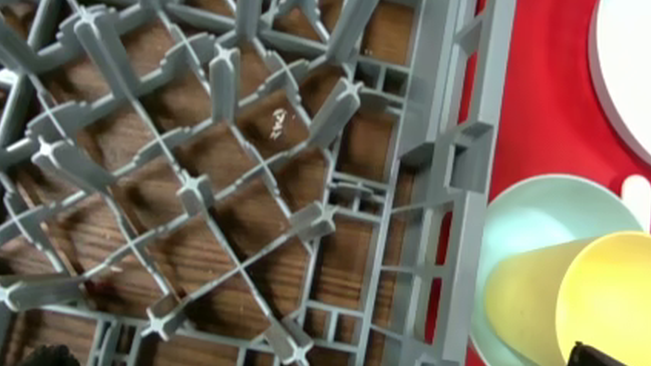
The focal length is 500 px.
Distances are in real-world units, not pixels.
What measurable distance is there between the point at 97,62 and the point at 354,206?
0.475 feet

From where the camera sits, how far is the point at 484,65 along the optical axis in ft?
0.687

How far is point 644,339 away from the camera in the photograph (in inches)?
9.15

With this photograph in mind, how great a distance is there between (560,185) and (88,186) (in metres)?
0.241

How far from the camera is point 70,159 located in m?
0.185

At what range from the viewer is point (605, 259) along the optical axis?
0.760 feet

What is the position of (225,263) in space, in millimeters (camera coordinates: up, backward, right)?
(-44, -270, -54)

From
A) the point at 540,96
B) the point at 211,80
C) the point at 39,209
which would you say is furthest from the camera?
the point at 540,96

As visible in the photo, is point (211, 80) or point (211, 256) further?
point (211, 256)

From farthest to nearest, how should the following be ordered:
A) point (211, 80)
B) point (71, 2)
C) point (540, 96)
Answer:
point (540, 96)
point (71, 2)
point (211, 80)

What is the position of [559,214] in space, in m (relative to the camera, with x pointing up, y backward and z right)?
(-0.019, -0.294, 0.138)

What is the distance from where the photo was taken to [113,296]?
258 millimetres

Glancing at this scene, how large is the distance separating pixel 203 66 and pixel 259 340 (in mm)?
147

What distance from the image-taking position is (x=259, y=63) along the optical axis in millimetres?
286

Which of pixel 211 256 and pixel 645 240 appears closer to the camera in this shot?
pixel 645 240

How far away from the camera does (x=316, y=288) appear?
0.277 metres

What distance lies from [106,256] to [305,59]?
6.06 inches

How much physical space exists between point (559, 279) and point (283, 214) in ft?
0.470

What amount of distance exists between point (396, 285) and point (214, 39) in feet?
0.531

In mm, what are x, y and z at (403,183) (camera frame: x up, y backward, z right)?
(-1, -289, 45)

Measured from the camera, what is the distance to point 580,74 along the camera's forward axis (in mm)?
332

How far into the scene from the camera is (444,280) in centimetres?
19.7

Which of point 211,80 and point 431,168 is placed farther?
point 431,168
